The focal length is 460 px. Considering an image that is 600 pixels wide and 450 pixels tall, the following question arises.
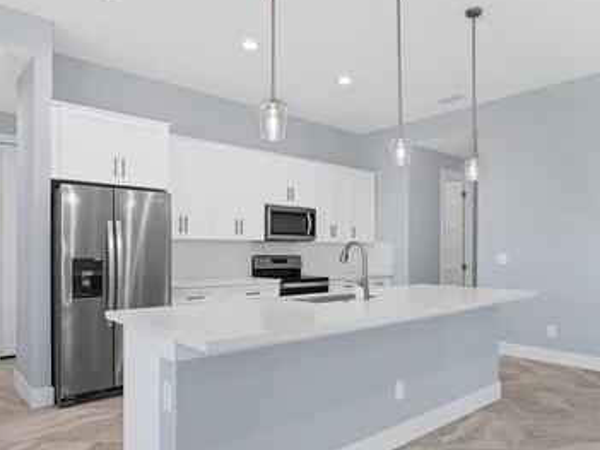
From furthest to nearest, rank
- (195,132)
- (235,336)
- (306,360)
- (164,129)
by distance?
1. (195,132)
2. (164,129)
3. (306,360)
4. (235,336)

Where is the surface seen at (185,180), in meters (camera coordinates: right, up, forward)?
(-1.14, 0.44, 4.75)

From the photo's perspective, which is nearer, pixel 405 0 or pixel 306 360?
pixel 306 360

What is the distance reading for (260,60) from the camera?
434 centimetres

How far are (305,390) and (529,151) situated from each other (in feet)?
13.1

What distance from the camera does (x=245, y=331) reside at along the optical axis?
1745mm

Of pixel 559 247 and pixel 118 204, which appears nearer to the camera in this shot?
pixel 118 204

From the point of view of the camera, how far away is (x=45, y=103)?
11.9 ft

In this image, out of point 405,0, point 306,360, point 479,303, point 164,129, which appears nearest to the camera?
point 306,360

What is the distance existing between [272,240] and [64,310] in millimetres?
2432

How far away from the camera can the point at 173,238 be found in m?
4.63

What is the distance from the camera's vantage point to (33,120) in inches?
145

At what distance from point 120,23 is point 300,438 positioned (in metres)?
3.27

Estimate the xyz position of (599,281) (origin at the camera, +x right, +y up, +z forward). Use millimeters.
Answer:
(2947, -559, 4323)

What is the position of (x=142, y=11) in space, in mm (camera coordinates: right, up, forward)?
(-1128, 1543, 3493)

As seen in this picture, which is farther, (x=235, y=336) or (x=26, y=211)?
(x=26, y=211)

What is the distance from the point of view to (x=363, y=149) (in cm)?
683

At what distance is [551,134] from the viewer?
4762 mm

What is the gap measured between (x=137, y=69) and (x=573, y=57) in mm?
4067

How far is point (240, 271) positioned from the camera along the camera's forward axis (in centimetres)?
550

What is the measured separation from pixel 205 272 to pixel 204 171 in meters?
1.14

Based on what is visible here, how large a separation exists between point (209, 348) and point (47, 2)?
3.06m

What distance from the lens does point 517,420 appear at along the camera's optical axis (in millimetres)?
3096
